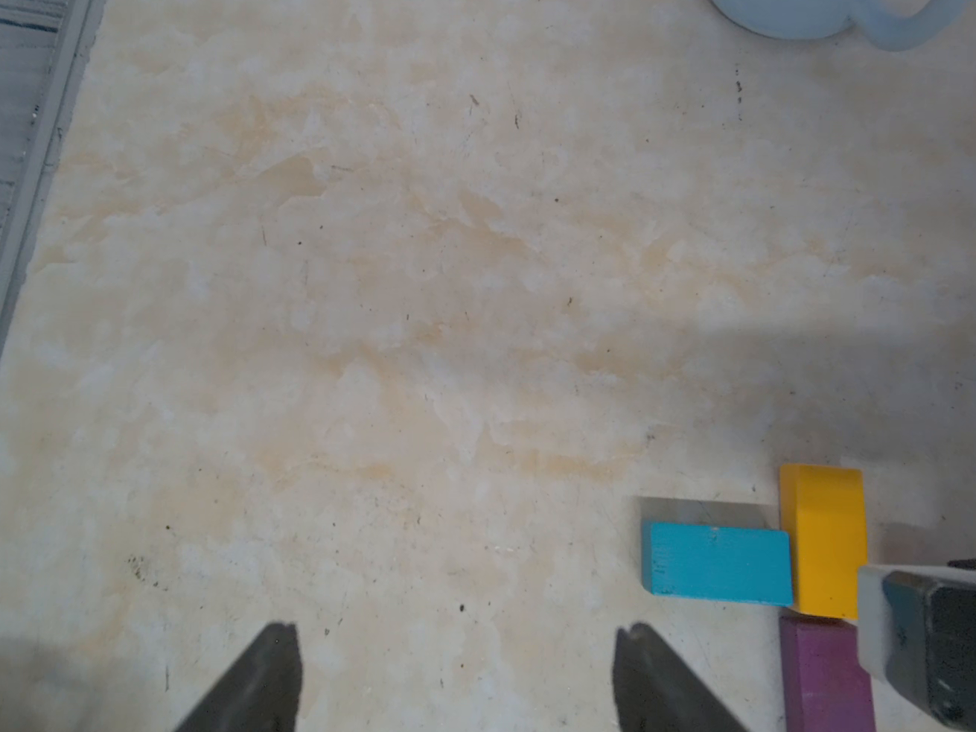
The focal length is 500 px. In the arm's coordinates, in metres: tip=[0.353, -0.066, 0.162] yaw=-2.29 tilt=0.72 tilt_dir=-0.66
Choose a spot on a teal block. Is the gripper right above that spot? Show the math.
Teal block: at (717, 561)
Where the gripper would land: (457, 544)
Offset right in the image ≈ 0.114 m
Offset up in the image ≈ -0.005 m
Image right, in the arm's axes = (cos(yaw), sin(yaw)) = (cos(-2.29), sin(-2.29)) = (-0.659, -0.752)
Image up, in the arm's axes = (-sin(yaw), cos(yaw)) = (0.752, -0.659)
Move = offset right · image right + offset up · image up = 0.114 · (-0.659, -0.752) + (-0.005) · (0.752, -0.659) = (-0.079, -0.082) m
Goal = tip + move = (0.353, -0.066) + (-0.079, -0.082) = (0.274, -0.148) m
Length of the move = √((-0.079)² + (-0.082)²) = 0.114 m
Lined up (within 0.02 m)? 0.114 ≥ 0.02, so no
